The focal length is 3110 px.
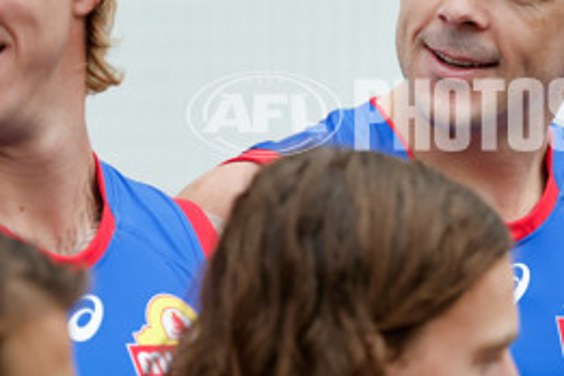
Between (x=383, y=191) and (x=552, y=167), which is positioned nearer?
(x=383, y=191)

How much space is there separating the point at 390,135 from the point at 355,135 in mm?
66

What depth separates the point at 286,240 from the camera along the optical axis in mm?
3291

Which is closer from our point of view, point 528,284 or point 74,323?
point 74,323

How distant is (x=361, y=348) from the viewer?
3.20 meters

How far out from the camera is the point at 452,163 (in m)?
5.55

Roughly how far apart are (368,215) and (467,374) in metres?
0.21

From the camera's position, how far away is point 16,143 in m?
4.57

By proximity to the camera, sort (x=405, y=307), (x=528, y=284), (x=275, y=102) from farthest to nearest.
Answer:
(x=275, y=102)
(x=528, y=284)
(x=405, y=307)

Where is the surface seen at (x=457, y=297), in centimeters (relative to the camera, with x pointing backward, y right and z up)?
(-335, 19, -12)

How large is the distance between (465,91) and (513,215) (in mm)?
282

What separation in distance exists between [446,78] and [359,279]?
81.3 inches

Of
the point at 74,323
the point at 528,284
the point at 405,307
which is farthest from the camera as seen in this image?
the point at 528,284

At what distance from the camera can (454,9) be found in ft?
17.2

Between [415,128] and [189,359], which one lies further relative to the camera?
[415,128]

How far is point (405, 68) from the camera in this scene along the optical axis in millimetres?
5442

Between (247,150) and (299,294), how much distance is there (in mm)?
2142

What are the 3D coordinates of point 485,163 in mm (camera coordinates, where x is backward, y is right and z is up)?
(-5523, 361, 44)

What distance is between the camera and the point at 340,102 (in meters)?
9.32

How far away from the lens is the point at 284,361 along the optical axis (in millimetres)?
3194

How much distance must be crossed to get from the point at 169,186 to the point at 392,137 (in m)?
3.90

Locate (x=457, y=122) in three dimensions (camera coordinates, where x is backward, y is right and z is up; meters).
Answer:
(-5.34, 0.30, 0.11)

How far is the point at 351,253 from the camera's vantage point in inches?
128
